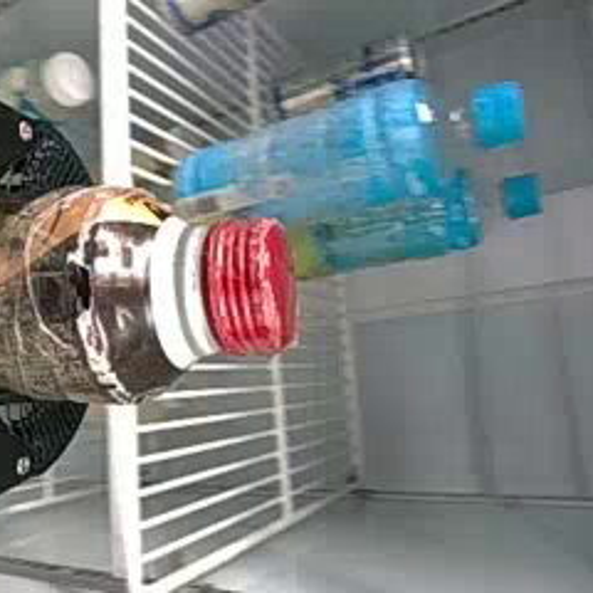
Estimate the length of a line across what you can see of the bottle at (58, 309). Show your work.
Physical size ≈ 5.6 cm
Opposite edges: (58, 191), (58, 399)
Size in pixels = 399 - 191 = 208 px
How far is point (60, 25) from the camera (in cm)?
50.3
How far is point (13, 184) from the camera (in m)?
0.146
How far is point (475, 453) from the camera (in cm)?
51.9
